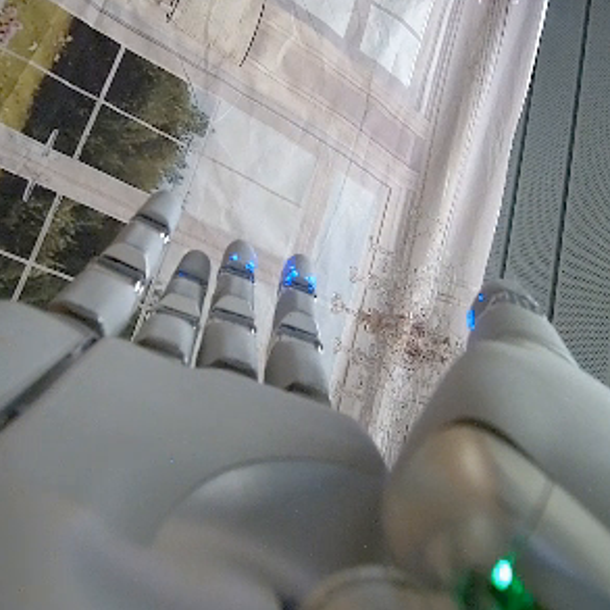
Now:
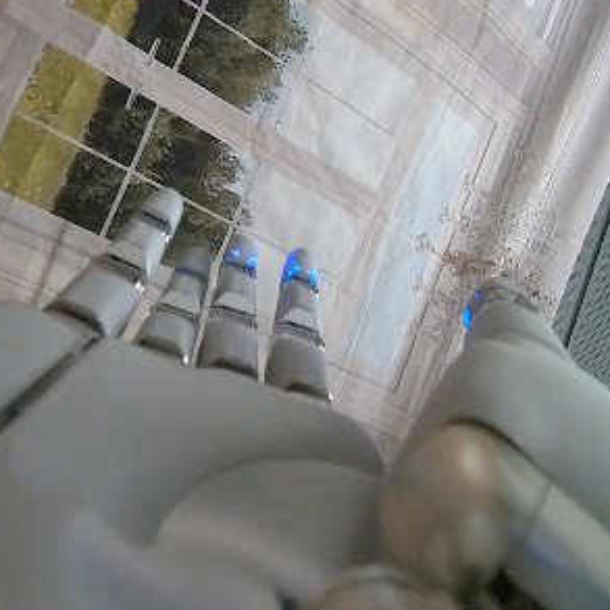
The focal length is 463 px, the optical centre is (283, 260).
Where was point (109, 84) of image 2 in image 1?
[3, 177]
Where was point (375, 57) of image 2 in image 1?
[274, 136]
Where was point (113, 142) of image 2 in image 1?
[10, 235]
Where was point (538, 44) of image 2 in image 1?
[418, 117]
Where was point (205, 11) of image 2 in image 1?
[103, 101]
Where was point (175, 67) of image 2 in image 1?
[76, 156]
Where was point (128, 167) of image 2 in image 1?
[27, 259]
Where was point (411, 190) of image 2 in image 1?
[320, 255]
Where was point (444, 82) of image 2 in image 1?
[340, 154]
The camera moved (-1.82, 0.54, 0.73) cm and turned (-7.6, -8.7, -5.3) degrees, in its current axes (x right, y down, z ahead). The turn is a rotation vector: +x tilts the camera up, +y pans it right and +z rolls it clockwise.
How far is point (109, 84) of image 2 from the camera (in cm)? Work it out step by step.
In image 1: (3, 177)
Lens distortion: small, but non-square pixels can throw off triangulation
Depth by eye ≈ 50.6 cm
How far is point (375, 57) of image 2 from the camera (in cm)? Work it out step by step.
In image 1: (274, 136)
Lens distortion: small, but non-square pixels can throw off triangulation
Depth by eye ≈ 60.3 cm
